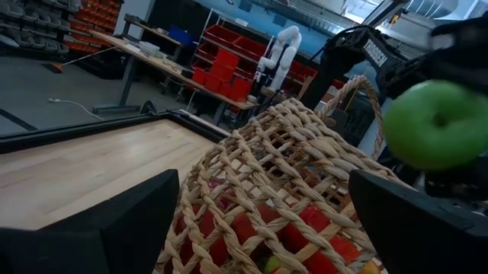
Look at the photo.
For the fingertips to be even with the basket at (280, 166), the arm must advance 7.3 centimetres.
The left-right offset of the basket at (280, 166) with respect to the end effector is 1.6 centimetres to the right.
